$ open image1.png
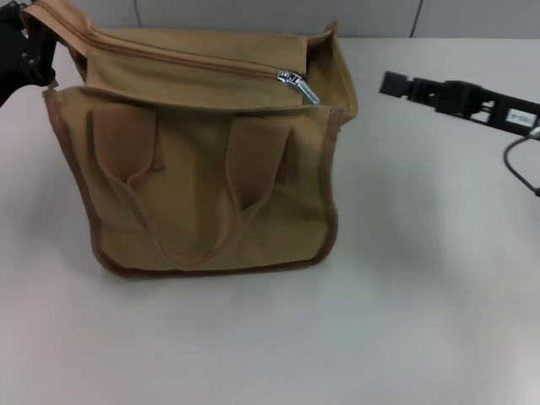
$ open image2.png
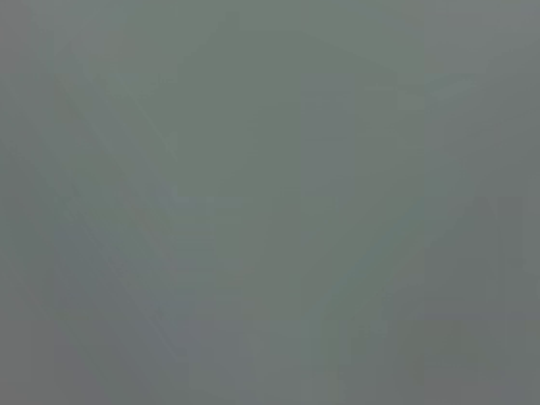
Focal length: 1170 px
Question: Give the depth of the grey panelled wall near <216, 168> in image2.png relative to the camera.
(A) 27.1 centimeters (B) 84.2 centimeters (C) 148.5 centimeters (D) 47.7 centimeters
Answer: D

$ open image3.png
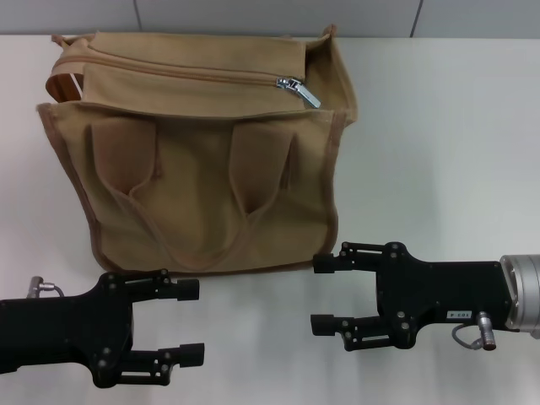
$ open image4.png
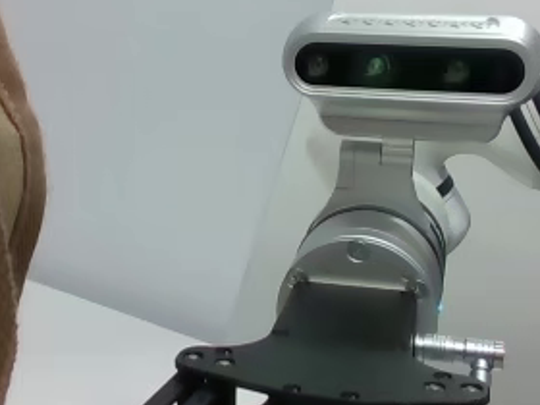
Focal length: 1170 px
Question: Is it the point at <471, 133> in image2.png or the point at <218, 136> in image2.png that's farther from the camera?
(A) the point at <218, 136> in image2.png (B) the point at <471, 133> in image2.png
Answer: B

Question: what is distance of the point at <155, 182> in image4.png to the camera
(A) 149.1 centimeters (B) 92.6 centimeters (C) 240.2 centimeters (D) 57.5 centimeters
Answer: B

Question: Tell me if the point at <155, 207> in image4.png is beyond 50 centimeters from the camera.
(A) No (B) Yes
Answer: B

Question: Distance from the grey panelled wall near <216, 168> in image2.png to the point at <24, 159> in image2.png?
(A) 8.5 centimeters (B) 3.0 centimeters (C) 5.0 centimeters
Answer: A

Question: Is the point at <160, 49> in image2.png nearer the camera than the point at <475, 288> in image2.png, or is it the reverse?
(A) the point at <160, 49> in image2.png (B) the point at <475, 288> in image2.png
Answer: A

